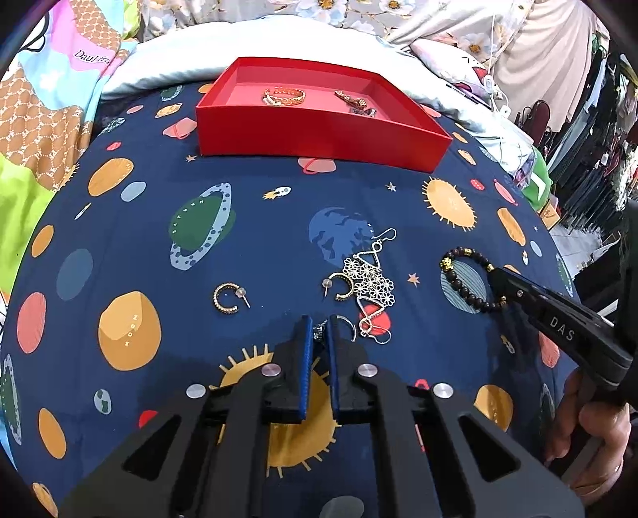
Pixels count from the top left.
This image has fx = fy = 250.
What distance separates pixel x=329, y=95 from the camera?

about 32.4 cm

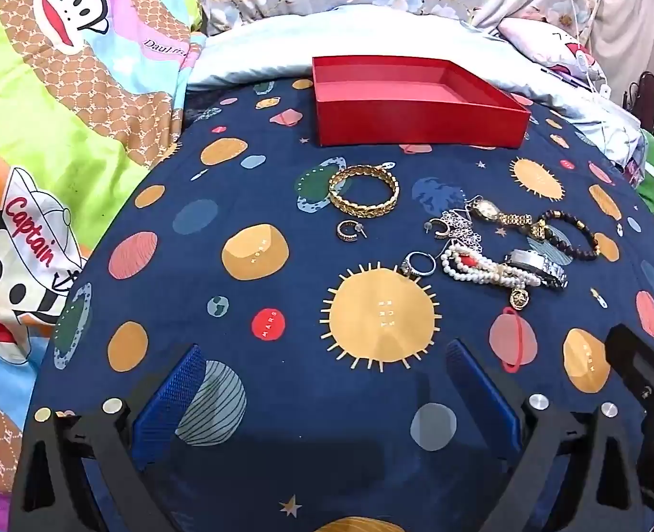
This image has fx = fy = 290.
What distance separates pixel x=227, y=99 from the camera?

about 41.9 cm

